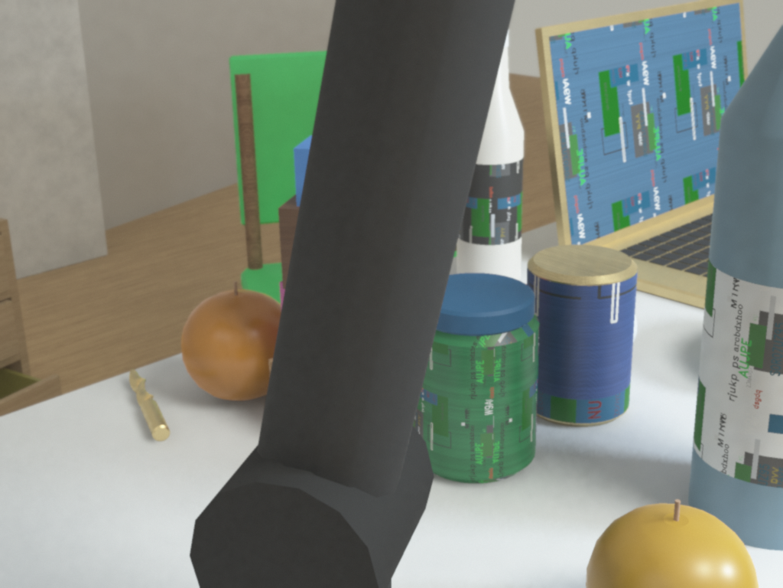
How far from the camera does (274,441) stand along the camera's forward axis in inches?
16.41

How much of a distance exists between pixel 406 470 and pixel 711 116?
868 mm

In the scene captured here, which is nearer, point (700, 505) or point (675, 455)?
point (700, 505)

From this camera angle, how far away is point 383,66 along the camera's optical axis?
1.142 feet

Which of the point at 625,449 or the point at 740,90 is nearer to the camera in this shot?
the point at 740,90

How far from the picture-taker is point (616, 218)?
1097 mm

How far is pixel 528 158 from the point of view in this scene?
468.2 centimetres

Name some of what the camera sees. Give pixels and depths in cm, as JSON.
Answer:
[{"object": "bottle", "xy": [495, 191], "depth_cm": 98.6}, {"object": "can", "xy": [583, 332], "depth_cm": 73.0}]

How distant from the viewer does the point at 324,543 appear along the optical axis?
1.325 feet

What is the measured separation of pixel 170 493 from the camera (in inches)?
27.11

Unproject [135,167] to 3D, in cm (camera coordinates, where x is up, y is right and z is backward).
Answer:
(45.0, -90.9, -392.7)

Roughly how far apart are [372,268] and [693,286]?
65.8 cm

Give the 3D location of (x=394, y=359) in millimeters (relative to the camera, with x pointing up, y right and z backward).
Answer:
(-23, 1, -393)

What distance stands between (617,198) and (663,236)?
61mm

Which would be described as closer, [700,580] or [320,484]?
[320,484]

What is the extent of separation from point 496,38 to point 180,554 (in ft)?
1.27

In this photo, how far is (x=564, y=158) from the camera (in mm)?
1034

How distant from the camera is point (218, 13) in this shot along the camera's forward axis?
13.618ft
